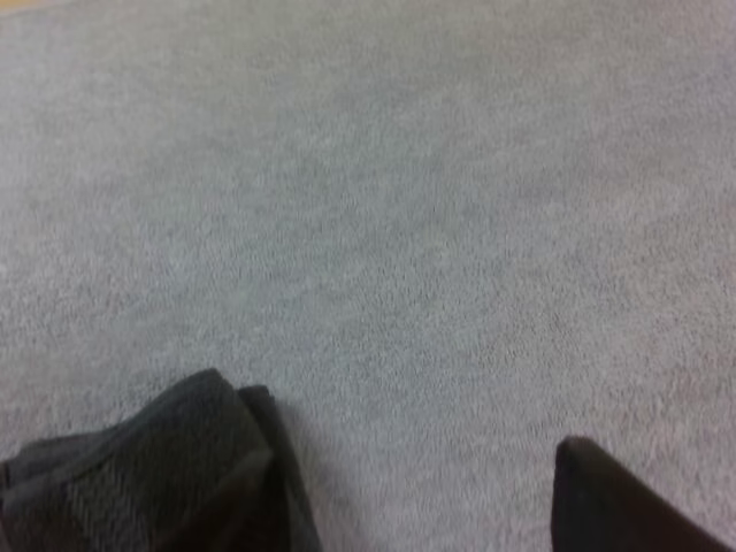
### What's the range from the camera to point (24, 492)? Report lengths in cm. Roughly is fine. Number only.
29

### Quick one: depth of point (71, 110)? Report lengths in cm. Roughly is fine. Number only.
37

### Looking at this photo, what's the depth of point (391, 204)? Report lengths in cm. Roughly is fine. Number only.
37

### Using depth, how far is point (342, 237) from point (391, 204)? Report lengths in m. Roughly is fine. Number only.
0.03

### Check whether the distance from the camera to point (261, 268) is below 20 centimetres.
No

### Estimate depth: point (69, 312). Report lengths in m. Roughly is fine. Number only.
0.34

